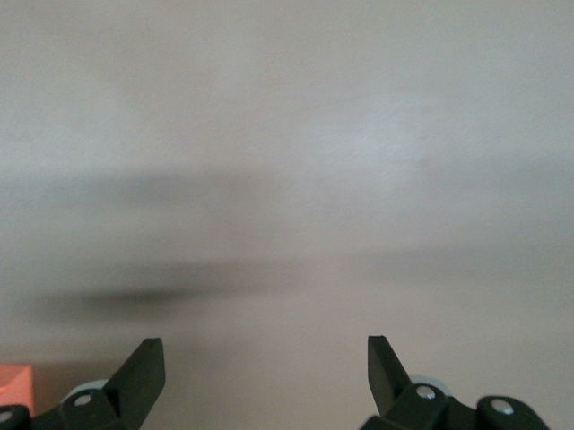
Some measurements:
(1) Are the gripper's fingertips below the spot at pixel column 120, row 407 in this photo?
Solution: nope
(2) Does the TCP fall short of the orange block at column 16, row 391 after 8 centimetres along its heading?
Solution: yep
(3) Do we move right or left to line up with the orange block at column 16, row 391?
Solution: left
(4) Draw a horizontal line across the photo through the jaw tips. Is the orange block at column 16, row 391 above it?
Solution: nope
